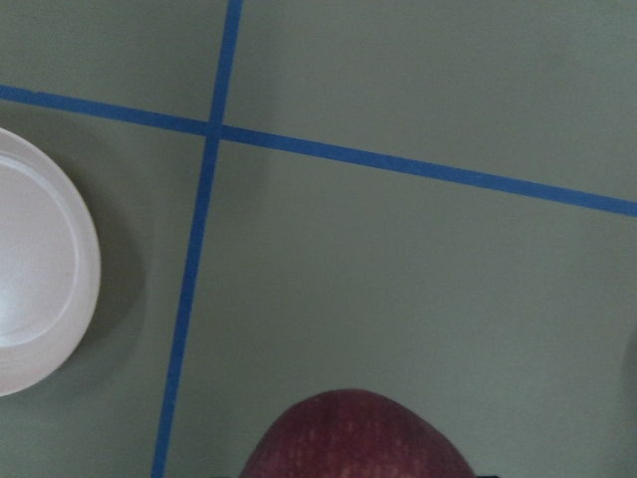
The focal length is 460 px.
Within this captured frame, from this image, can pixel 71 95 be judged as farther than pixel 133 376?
No

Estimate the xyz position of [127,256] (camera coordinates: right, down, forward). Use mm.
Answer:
(-143, 11, 346)

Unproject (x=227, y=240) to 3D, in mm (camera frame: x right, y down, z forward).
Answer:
(-67, 0, 341)

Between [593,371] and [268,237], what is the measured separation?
264 millimetres

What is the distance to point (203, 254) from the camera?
0.343 meters

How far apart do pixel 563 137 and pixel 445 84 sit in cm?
9.2

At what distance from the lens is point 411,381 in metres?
0.352

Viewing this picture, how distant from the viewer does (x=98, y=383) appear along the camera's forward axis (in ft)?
1.186

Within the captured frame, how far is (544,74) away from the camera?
317 mm

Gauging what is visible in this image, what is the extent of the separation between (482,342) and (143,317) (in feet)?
0.841

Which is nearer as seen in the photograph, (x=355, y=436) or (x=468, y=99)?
(x=355, y=436)

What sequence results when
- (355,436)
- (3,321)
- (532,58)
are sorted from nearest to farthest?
1. (355,436)
2. (532,58)
3. (3,321)

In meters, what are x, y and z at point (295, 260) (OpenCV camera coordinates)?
(-0.017, 0.014, 0.342)

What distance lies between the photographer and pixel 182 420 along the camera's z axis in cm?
36.3

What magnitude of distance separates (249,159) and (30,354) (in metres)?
0.217

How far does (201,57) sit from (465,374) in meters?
0.302

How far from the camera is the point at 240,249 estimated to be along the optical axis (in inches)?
13.46

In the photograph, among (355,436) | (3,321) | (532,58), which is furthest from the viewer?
(3,321)

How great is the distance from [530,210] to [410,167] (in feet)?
0.302

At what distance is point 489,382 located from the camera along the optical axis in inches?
13.80

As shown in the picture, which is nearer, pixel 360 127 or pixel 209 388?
pixel 360 127

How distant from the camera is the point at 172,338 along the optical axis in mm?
353

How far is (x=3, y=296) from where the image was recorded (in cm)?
34.5
